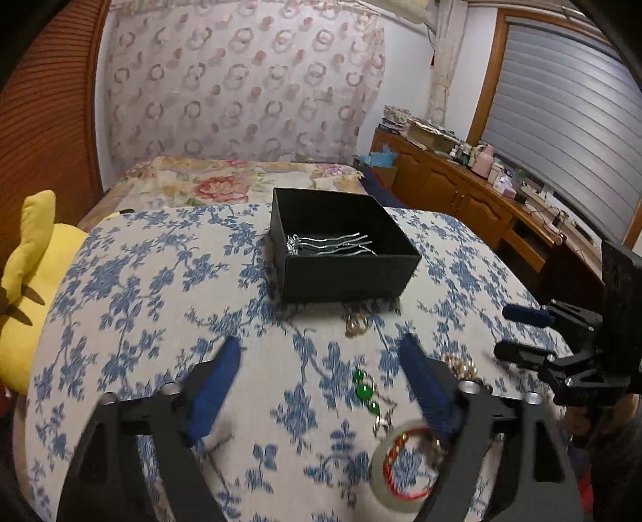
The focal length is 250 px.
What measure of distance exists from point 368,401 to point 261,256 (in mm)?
182

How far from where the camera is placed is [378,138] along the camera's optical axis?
199.6 cm

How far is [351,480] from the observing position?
4.62 inches

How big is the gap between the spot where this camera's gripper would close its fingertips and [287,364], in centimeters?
6.3

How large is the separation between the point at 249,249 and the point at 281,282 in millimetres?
77

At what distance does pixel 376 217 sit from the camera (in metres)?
0.296

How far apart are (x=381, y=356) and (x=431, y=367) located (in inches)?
4.55

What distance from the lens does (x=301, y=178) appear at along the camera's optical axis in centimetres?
117.6

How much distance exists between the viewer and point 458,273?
0.317 m

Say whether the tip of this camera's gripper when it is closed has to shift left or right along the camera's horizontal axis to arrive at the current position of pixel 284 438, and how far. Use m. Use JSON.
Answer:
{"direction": "left", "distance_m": 0.023}

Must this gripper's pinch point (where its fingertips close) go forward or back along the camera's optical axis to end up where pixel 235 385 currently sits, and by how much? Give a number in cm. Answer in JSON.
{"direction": "forward", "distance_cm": 2.5}

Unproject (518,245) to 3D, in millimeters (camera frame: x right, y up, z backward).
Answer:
(1041, 149, -989)

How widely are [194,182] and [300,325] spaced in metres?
1.082

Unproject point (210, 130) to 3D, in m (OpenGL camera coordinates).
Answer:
(-0.865, 1.121, -1.567)

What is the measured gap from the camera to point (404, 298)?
25.7cm

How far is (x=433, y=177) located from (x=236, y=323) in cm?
171.2

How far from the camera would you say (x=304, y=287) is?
209 millimetres

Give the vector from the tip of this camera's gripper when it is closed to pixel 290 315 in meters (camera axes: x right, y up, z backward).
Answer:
(-0.026, -0.002, -0.082)

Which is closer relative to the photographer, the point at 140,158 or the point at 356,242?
the point at 356,242

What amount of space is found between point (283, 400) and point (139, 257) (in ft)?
0.719

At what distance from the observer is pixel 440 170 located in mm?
1433

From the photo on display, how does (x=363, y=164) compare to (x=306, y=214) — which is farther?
(x=363, y=164)

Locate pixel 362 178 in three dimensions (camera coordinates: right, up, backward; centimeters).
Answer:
(23.6, 54.0, -132.8)

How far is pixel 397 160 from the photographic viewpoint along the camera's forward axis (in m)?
1.804

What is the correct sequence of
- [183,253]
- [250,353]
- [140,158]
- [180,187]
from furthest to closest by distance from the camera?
[140,158] → [180,187] → [183,253] → [250,353]

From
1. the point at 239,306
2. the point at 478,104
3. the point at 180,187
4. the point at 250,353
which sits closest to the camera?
the point at 250,353

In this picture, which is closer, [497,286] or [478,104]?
[497,286]
